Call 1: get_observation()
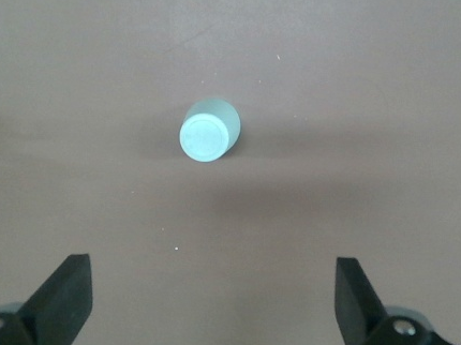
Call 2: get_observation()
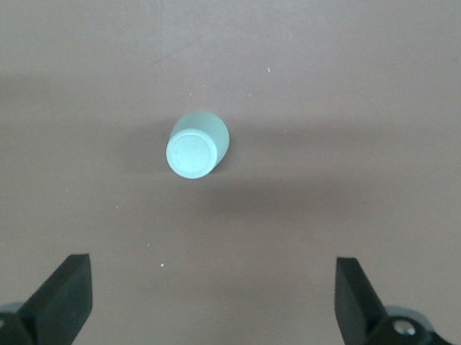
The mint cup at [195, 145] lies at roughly 45 centimeters from the camera.
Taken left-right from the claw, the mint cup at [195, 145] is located 4 centimeters left.
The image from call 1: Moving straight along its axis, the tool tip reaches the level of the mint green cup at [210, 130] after 31 centimeters.
